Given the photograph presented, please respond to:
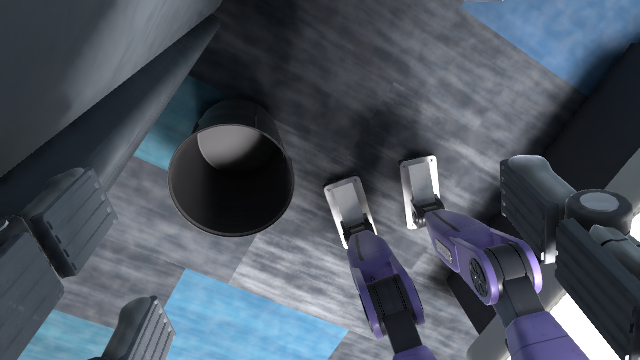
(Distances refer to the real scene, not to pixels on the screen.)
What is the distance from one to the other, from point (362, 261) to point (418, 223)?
1.045 ft

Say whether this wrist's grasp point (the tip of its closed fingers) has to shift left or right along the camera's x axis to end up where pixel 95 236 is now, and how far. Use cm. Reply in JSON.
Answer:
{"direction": "left", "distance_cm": 6.5}

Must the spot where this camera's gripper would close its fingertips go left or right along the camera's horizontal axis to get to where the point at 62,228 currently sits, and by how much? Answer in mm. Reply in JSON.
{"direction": "left", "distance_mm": 68}

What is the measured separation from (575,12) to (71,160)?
120.8cm

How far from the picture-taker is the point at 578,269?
10.7cm

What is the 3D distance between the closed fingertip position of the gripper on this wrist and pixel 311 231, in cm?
109.1

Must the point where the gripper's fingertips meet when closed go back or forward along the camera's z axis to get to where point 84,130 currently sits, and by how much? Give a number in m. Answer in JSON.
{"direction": "forward", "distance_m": 0.066}

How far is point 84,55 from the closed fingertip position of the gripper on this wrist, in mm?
100

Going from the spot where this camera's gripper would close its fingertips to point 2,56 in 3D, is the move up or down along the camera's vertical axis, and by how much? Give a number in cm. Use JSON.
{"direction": "up", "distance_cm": 4.2}

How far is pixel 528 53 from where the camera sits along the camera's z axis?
43.63 inches

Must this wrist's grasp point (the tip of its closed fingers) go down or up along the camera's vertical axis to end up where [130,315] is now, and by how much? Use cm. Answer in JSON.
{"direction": "down", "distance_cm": 3.2}

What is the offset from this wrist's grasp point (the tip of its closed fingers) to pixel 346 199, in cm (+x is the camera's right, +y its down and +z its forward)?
(7.1, 3.5, 101.8)

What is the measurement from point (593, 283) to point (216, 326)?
1.34 metres

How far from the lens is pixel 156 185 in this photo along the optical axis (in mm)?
1127

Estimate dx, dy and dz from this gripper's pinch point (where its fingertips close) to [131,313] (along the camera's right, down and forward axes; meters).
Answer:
(-0.064, 0.031, 0.004)

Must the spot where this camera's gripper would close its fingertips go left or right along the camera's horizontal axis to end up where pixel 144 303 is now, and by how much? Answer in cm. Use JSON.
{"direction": "left", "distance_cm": 6.1}

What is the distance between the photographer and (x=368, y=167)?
1180 mm

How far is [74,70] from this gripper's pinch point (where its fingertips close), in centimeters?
9.9

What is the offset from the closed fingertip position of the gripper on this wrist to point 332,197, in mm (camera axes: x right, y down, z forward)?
(34, 30, 1023)

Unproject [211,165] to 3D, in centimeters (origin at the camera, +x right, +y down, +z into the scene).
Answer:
(-26.9, -3.6, 111.9)
